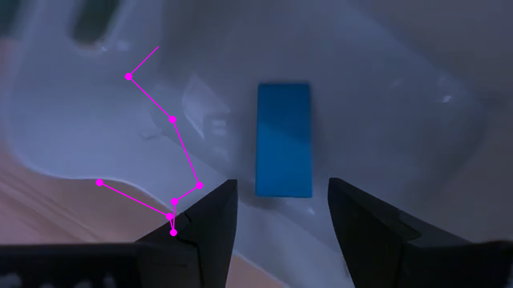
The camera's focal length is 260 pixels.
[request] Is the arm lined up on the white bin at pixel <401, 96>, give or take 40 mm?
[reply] nope
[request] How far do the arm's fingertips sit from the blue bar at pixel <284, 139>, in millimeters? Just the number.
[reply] 35
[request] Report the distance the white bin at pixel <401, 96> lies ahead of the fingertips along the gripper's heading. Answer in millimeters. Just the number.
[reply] 50
